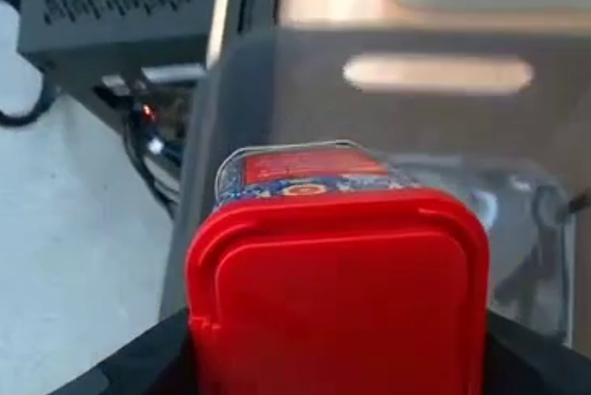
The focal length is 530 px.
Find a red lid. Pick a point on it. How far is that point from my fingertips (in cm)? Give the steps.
Where the fingertips would meet: pixel (336, 329), depth ~ 11.0 cm
Red lid: pixel (336, 278), depth ~ 7.9 cm
Ahead = object depth - fingertip depth = 7.9 - 11.0 = -3.1 cm
Right of the fingertips ~ -0.3 cm
Down from the fingertips ~ -1.3 cm
Straight-line distance = sqrt(ahead**2 + right**2 + down**2) = sqrt((-3.1)**2 + (-0.3)**2 + (-1.3)**2) = 3.4 cm
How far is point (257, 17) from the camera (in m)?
0.234
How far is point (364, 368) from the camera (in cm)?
8.4
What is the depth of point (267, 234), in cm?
7.9
